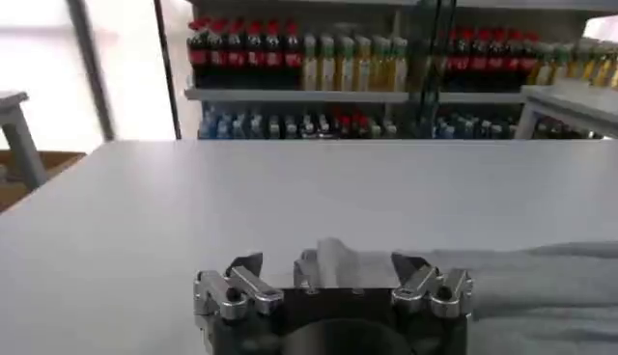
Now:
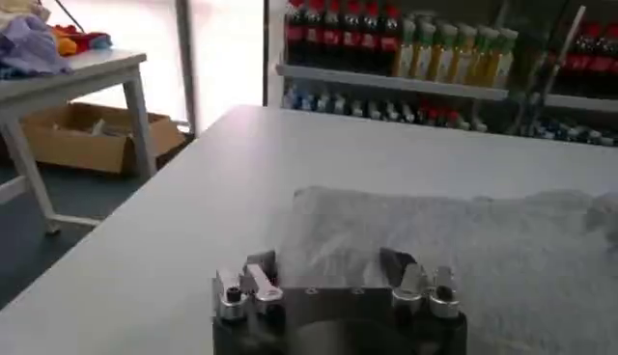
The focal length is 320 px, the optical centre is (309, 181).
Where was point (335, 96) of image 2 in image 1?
[252, 114]
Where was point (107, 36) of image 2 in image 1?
out of view
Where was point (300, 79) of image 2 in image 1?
[213, 101]
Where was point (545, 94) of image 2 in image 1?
[438, 92]
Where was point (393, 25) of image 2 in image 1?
[294, 42]
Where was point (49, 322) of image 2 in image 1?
out of view
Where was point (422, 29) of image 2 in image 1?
[322, 43]
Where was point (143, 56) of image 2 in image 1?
[21, 95]
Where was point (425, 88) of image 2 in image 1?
[334, 98]
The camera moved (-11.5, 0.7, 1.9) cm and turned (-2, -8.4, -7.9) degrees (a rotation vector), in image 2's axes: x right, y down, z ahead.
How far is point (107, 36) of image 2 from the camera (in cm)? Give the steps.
Same point in image 1: out of view, so can't triangulate
Estimated depth ≈ 96.6 cm
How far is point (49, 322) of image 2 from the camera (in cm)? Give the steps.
Same point in image 1: out of view, so can't triangulate
Estimated depth ≈ 17.8 cm
